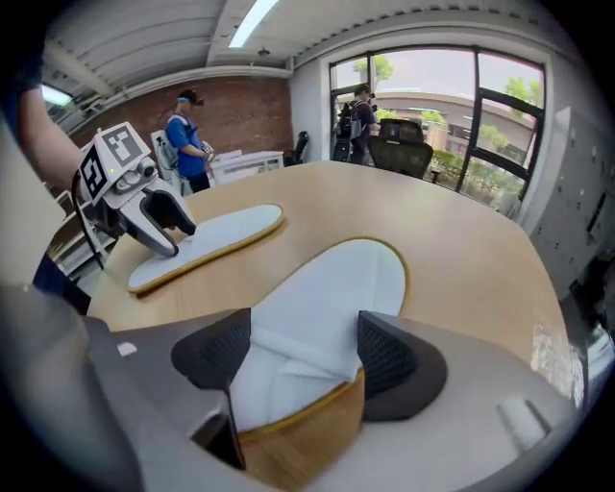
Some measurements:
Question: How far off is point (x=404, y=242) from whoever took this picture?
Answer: Roughly 17.8 centimeters from the viewpoint.

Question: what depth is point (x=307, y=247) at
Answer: Its depth is about 18.0 centimeters.

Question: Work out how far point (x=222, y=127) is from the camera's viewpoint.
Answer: Around 221.4 centimeters.

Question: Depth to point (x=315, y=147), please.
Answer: About 289.4 centimeters from the camera.

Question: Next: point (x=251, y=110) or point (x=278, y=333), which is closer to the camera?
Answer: Point (x=278, y=333) is nearer the lens.

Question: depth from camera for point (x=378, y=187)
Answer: I'd estimate 36.5 centimeters.

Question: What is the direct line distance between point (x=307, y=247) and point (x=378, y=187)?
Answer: I get 31.2 centimeters.

